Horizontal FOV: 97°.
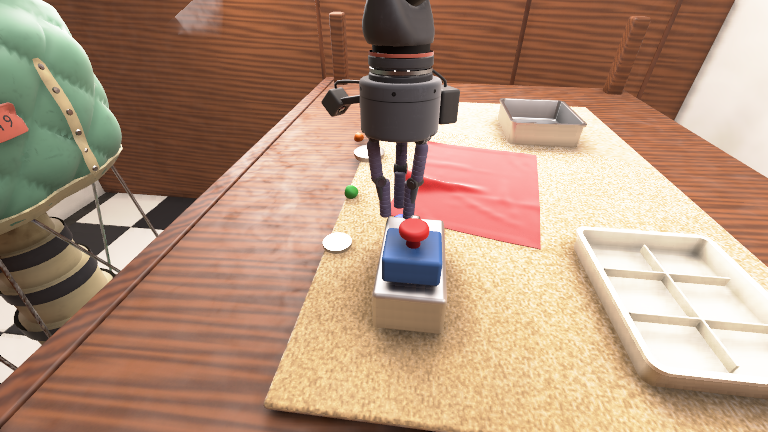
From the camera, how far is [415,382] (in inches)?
11.73

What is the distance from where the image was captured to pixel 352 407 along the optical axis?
0.28 meters

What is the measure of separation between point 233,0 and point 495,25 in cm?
97.8

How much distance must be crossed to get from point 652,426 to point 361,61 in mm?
1367

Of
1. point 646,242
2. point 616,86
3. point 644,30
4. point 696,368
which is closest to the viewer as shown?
point 696,368

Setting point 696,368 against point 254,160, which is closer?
point 696,368

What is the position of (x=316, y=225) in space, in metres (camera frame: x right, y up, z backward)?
(-0.100, -0.014, -0.507)

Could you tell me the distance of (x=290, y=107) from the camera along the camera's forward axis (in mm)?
1496

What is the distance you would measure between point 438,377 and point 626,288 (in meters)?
0.25

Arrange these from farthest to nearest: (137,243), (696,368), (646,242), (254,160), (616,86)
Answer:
(137,243) > (616,86) > (254,160) > (646,242) > (696,368)

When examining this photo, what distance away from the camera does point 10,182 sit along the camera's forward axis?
46.2 cm

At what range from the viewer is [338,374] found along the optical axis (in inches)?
11.95

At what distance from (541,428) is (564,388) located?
45 mm

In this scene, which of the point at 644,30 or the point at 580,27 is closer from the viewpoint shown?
the point at 644,30

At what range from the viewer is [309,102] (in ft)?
3.21

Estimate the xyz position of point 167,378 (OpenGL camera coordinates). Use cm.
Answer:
(-20.0, -15.0, -31.5)

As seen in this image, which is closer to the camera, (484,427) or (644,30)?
(484,427)

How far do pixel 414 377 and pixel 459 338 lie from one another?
6.2 cm

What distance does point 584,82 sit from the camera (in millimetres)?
1298

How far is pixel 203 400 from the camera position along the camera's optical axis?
299 millimetres

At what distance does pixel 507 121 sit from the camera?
28.89 inches

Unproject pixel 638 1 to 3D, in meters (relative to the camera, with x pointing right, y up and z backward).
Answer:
(0.850, 0.717, -1.138)

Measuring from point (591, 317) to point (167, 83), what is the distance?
5.833 ft
